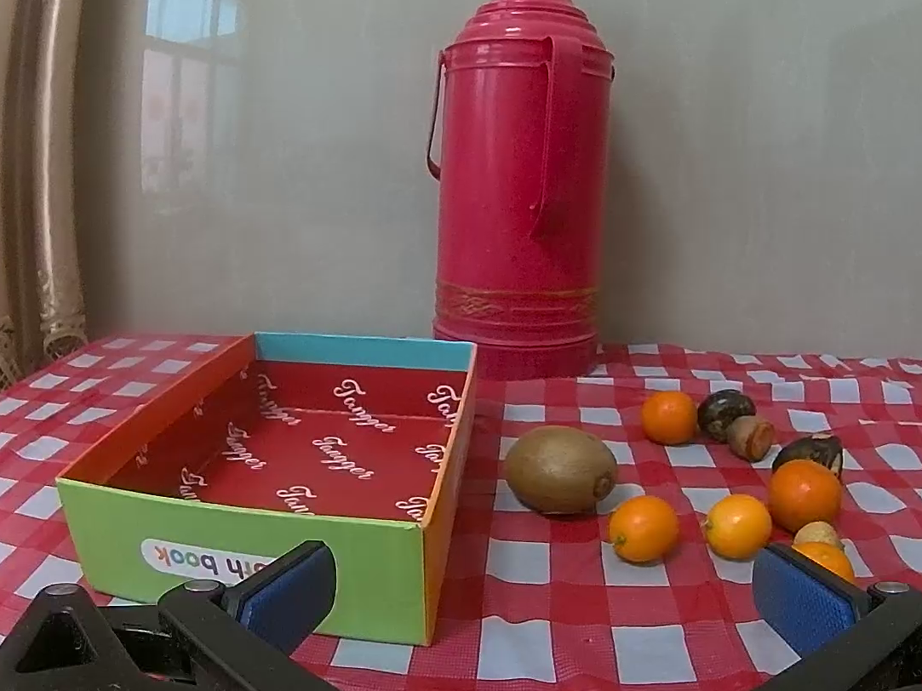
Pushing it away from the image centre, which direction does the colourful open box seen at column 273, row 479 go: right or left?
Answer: left
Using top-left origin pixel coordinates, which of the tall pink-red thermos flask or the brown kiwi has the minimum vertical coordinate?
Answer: the tall pink-red thermos flask
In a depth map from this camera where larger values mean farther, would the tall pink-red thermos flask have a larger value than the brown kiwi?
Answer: yes
